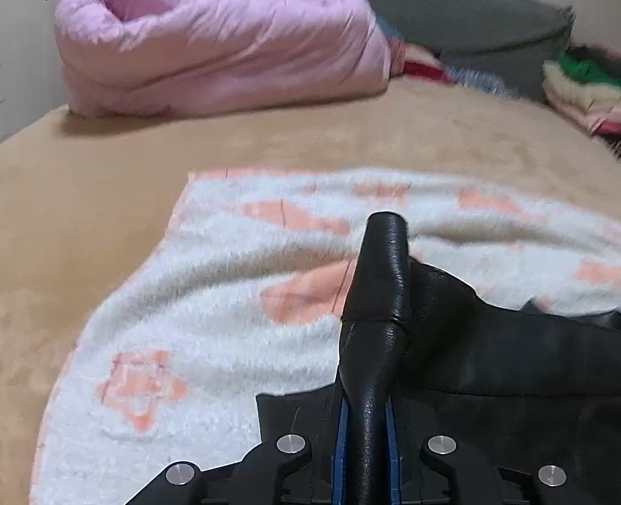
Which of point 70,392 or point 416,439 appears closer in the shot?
point 416,439

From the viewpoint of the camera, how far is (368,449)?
0.078 meters

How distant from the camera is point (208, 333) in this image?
237mm

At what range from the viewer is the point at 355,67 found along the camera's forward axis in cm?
75.7

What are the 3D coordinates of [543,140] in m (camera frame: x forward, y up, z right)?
(0.807, 0.337, 0.638)

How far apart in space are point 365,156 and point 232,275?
332 millimetres

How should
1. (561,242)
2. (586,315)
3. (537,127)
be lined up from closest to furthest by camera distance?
(586,315), (561,242), (537,127)

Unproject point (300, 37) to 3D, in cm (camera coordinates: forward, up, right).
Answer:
(62.7, 43.8, -3.5)

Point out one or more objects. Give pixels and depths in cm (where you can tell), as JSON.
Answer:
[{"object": "grey headboard", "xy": [451, 3], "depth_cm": 134.9}, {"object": "rolled pink duvet", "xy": [214, 49], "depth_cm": 59.1}, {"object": "black leather garment", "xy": [596, 431]}]

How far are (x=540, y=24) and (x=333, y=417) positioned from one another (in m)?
2.086

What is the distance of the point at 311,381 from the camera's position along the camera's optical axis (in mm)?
214

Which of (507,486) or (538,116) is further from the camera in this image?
(538,116)

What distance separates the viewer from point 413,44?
1.480m

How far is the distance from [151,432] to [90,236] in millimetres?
250

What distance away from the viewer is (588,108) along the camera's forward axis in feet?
3.589

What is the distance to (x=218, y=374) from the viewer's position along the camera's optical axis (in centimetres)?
21.2

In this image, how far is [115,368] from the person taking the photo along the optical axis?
20.9cm

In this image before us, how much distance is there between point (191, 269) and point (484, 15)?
6.151 ft
